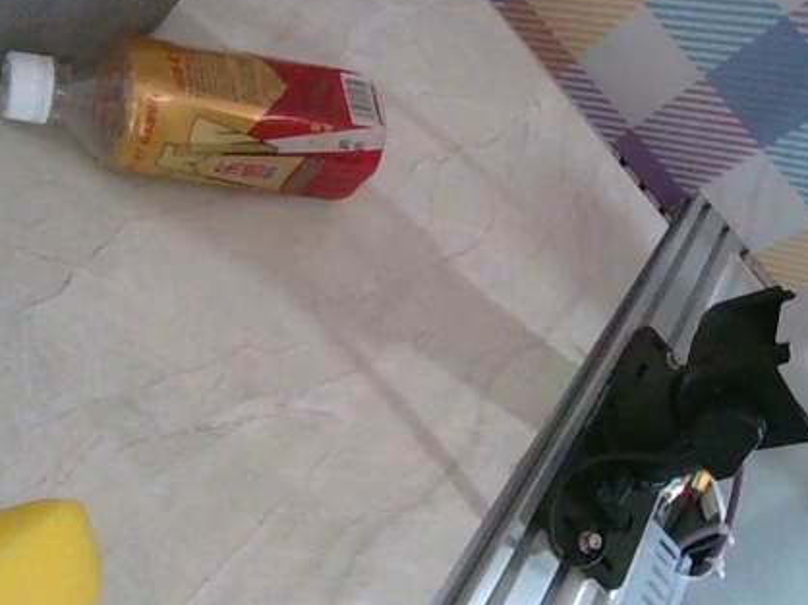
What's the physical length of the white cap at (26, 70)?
Approximately 2.9 cm.
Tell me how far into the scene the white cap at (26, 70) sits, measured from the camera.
Approximately 32.9 cm.
